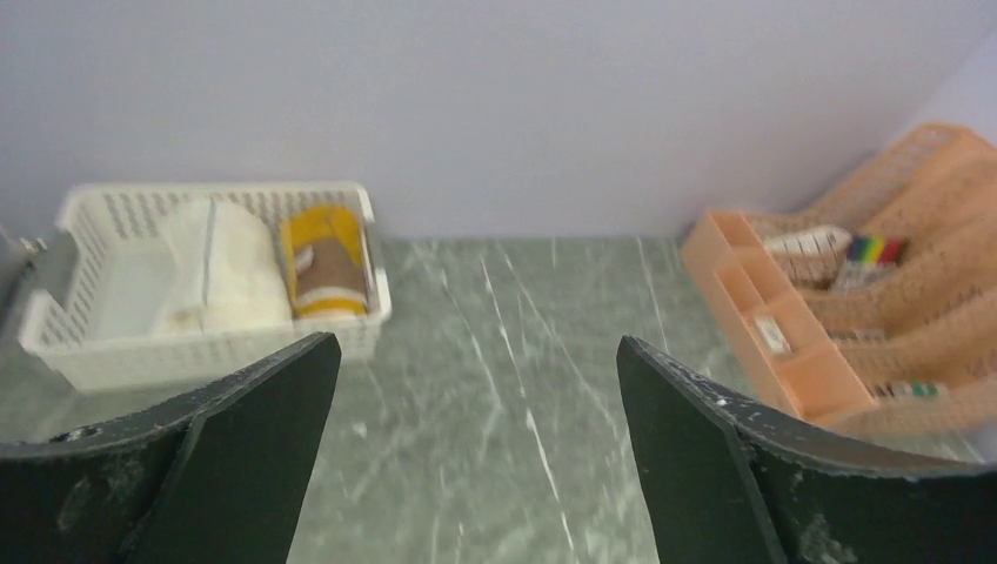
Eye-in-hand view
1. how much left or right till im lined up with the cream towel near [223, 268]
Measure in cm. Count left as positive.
+26.9
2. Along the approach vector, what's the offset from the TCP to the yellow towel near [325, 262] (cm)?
27.6
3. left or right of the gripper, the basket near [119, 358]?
left
